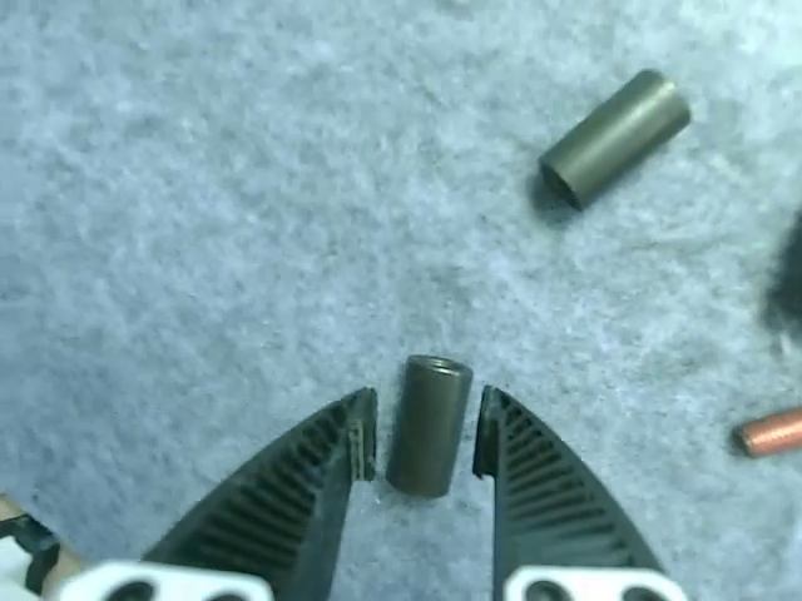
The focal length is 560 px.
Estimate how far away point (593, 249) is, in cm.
15.2
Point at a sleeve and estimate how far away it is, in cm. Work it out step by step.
Position in the image: (429, 420)
Endpoints: (414, 494), (441, 358)
Apparent size = sqrt((441 - 414)**2 + (494 - 358)**2) = 139 px
Physical size ~ 3.6 cm
Distance from the camera = focal length * physical size / apparent size = 560 * 3.6 / 139 = 14.5 cm
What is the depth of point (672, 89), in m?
0.134
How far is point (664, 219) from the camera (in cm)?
15.0
